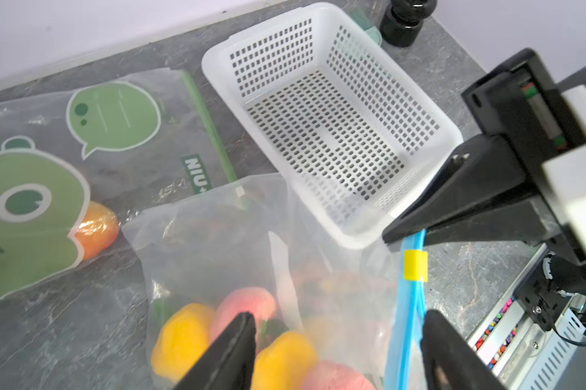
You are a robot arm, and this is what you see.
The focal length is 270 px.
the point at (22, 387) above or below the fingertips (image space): Below
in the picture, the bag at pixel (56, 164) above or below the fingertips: Above
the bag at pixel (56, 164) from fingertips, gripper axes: Left: 13.4 inches, down: 2.2 inches and forward: 9.5 inches
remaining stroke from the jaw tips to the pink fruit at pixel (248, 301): 4.9 inches
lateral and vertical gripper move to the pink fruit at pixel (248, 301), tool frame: Left: 3.3 inches and down: 5.5 inches
